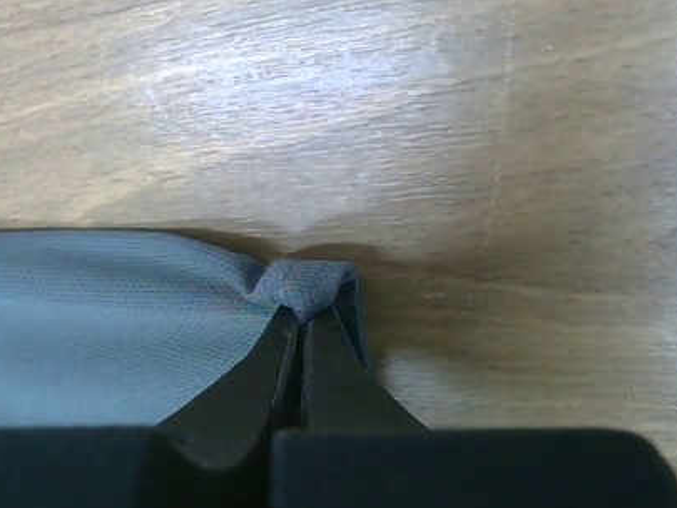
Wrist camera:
[request] Between pixel (134, 406) and pixel (612, 361), what's closest to the camera?
1. pixel (612, 361)
2. pixel (134, 406)
[reply] 1
[request] Of the two, pixel (666, 428) and pixel (156, 320), which one is farther back?
1. pixel (156, 320)
2. pixel (666, 428)
[reply] 1
[request] I want to know how far pixel (72, 259) is from the camera.
1. 17.1 cm
2. 42.1 cm
3. 26.8 cm
4. 10.9 cm
[reply] 1
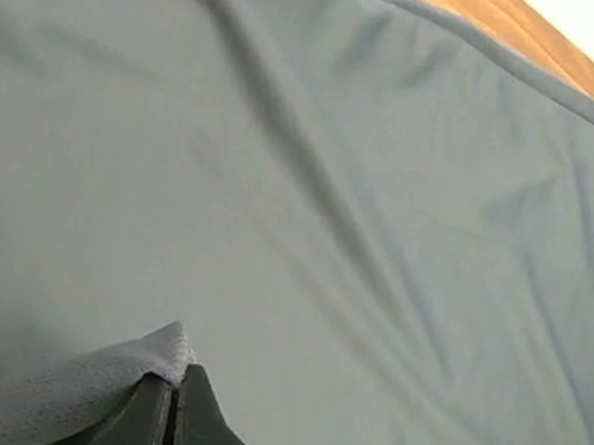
[request] Between pixel (381, 34) and pixel (532, 166), what's closest to the camera?
1. pixel (381, 34)
2. pixel (532, 166)
[reply] 1
[request] Of the two, pixel (85, 313) and pixel (395, 295), which one is farther back?
1. pixel (85, 313)
2. pixel (395, 295)
[reply] 2
[request] I want to know how far pixel (349, 98) is from the camera.
1. 72.1 cm
2. 34.1 cm
[reply] 2
